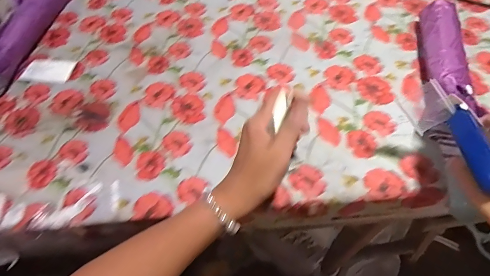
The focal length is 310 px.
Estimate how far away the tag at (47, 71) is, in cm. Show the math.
Endpoints: (17, 79), (77, 62)
Actual size ≈ 9.6 cm
Size in the image = √((77 − 17)² + (79 − 62)²) = 62 px
Depth = focal length × actual size ÷ size in the image = 310 × 9.6 ÷ 62 = 48.0 cm
